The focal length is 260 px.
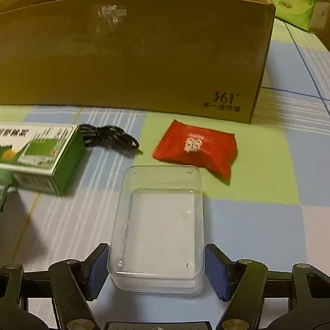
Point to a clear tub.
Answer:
(158,224)

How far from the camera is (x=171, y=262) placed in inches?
5.12

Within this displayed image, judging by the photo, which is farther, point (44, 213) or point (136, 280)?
point (44, 213)

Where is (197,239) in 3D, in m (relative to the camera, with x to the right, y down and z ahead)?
(0.018, 0.040, 0.138)

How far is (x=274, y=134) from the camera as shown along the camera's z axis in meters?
0.24

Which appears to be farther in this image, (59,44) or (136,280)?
(59,44)

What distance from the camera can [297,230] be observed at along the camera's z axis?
0.18m

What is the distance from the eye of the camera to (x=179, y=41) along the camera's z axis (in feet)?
0.65

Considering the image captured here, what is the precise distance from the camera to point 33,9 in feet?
0.60

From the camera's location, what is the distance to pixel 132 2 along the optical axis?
17.6 centimetres

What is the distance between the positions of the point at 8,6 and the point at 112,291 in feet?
1.21

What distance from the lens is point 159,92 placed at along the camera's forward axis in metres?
0.24

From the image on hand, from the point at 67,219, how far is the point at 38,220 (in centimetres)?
2.5

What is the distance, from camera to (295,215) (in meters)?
0.19

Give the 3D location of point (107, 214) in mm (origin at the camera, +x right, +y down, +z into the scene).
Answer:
(-43, 36, 189)

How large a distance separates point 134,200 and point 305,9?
51.7cm
